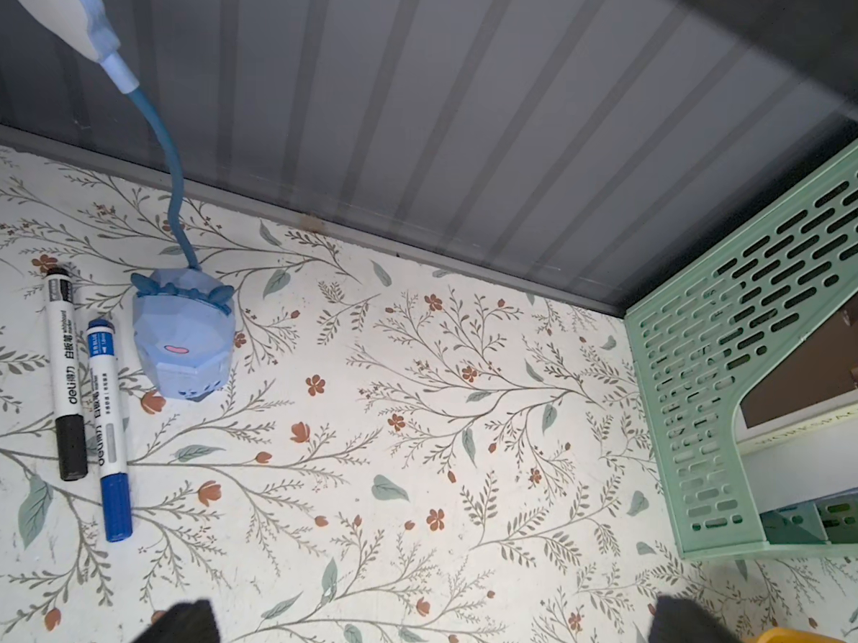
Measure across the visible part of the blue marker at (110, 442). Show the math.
True span ≈ 14.1 cm
Endpoints: (99, 318), (120, 540)
Span in the image = √((120 - 99)² + (540 - 318)²) = 223 px
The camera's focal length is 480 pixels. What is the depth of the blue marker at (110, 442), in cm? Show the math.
Distance from the camera = focal length × true span / span in the image = 480 × 14.1 / 223 = 30.3 cm
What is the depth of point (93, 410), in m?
0.325
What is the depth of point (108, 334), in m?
0.335
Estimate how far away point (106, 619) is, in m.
0.285
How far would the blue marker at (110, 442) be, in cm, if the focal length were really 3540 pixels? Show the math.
Distance from the camera = focal length × true span / span in the image = 3540 × 14.1 / 223 = 223.8 cm
